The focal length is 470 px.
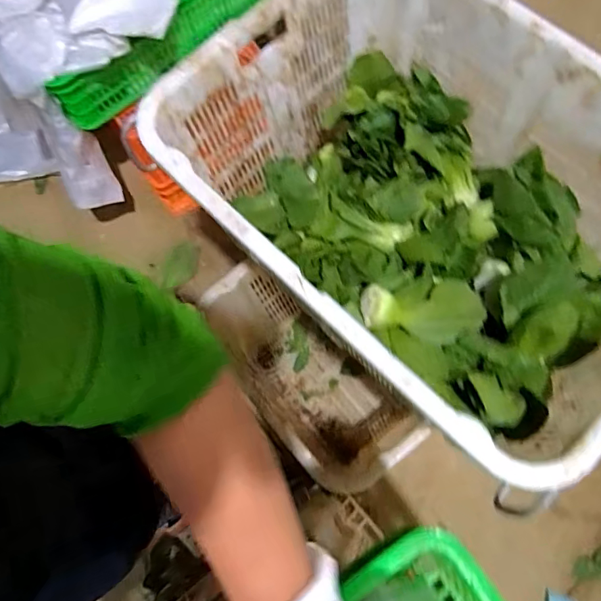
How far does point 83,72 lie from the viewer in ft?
3.288

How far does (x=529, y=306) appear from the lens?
23.32 inches

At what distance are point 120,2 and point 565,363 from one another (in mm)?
1072

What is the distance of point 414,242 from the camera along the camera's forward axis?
771 millimetres

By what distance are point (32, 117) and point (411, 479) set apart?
47.91 inches

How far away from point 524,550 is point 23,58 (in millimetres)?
1488

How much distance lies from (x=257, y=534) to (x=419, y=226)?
2.187 feet

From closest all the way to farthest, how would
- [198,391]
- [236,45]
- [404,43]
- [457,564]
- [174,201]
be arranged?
[198,391] < [457,564] < [236,45] < [404,43] < [174,201]

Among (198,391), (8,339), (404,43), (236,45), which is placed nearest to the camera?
(8,339)

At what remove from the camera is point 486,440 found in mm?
456

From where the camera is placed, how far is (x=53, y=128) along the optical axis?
3.584 feet

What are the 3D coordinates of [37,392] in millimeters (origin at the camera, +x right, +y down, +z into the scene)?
(-104, 38, 194)

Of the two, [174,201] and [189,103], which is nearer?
[189,103]

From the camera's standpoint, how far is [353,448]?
113.3cm

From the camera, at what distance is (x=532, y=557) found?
39.67 inches

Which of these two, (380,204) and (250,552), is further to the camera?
(380,204)

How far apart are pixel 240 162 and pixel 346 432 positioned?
0.682m

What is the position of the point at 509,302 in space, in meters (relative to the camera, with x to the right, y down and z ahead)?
(0.283, 0.006, 0.614)

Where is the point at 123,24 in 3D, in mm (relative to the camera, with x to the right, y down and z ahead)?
(-347, -546, 1014)

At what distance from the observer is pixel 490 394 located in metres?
0.577

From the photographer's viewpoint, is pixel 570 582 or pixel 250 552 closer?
pixel 250 552

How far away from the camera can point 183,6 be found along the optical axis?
1075mm

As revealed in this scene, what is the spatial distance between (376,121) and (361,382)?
64.3cm
